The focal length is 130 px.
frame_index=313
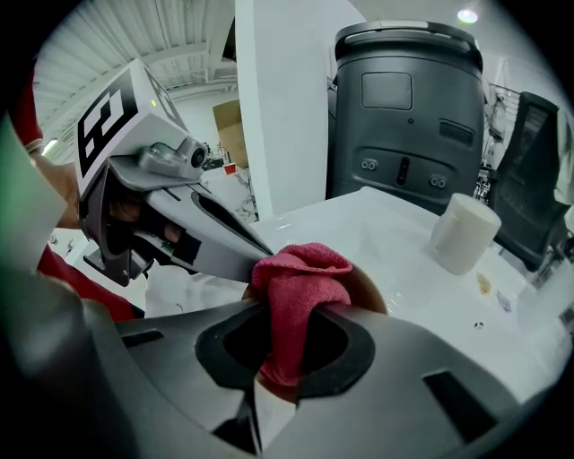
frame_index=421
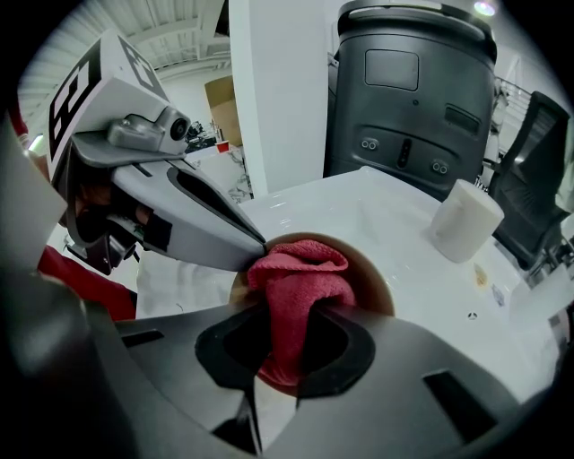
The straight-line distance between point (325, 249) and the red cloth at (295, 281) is three centimetres.
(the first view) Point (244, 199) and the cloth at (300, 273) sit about sixty-nine centimetres from each other.
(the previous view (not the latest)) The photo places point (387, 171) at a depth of thirty-seven centimetres.
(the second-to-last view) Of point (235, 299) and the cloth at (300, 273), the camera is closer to the cloth at (300, 273).
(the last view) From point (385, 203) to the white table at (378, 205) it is two centimetres.
